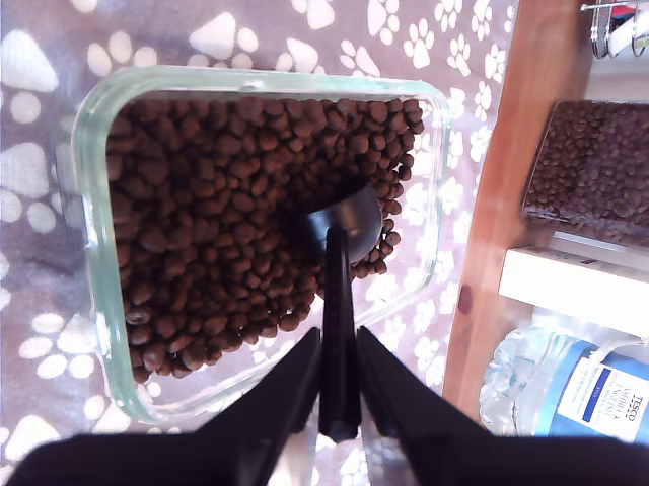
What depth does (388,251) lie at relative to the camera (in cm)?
27.2

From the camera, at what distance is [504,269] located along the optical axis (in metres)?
0.517

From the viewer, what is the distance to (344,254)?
0.166m

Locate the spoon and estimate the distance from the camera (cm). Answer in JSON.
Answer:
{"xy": [340, 230], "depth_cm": 18.9}

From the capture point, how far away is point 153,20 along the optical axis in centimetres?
18.0

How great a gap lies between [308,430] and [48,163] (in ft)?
0.448

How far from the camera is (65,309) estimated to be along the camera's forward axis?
18.4 cm

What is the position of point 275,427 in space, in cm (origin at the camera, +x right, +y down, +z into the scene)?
(-1.0, 3.1, 7.9)

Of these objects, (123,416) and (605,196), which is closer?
(123,416)

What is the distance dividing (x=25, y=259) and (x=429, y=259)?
290 millimetres

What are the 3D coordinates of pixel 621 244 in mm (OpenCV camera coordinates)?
(288, -1, 460)

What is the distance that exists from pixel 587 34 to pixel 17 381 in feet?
2.044

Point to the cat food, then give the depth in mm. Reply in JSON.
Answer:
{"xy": [214, 232], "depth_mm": 179}

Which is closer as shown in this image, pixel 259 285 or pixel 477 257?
pixel 259 285

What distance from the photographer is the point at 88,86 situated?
17.1cm

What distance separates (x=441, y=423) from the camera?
0.081 m

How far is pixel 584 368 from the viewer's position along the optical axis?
49.0 centimetres

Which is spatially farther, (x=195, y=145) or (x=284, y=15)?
(x=284, y=15)

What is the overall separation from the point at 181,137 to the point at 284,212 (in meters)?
0.060
